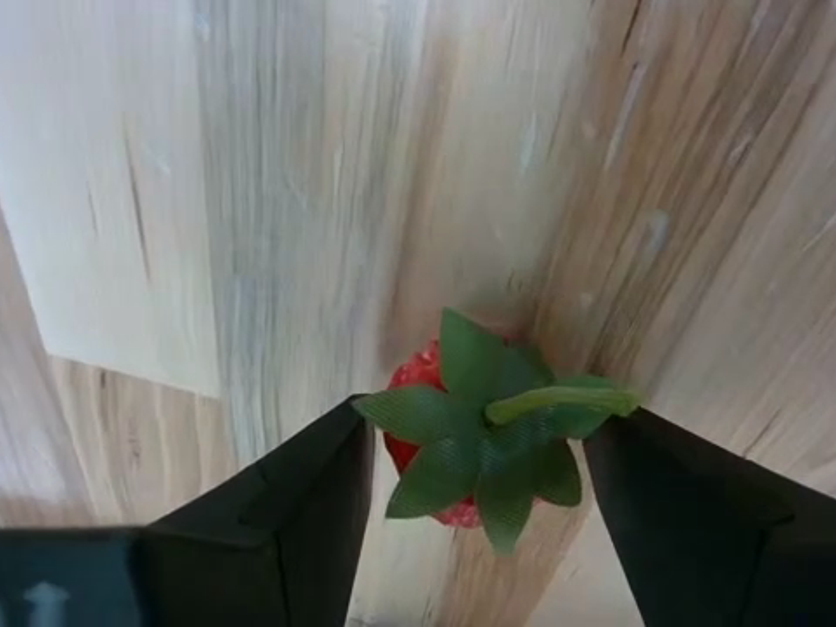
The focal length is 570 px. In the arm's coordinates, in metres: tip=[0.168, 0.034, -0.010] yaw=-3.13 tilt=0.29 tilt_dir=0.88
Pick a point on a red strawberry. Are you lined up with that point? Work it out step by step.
Red strawberry: pixel (420, 373)
Going straight down, the gripper lands at: (475, 418)
Error right in the picture ≈ -0.009 m
Error up in the picture ≈ 0.016 m
Picture right, in the arm's axes = (cos(yaw), sin(yaw)) = (cos(-3.13), sin(-3.13)) = (-1.000, -0.012)
Picture up, in the arm's axes = (-sin(yaw), cos(yaw)) = (0.012, -1.000)
Move = error right × picture right + error up × picture up = -0.009 × (-1.000, -0.012) + 0.016 × (0.012, -1.000) = (0.009, -0.016) m
Target = tip + move = (0.168, 0.034) + (0.009, -0.016) = (0.177, 0.018) m
Distance to move = √(0.009² + (-0.016)²) = 0.018 m
Lined up (within 0.02 m)? 0.018 < 0.02, so yes
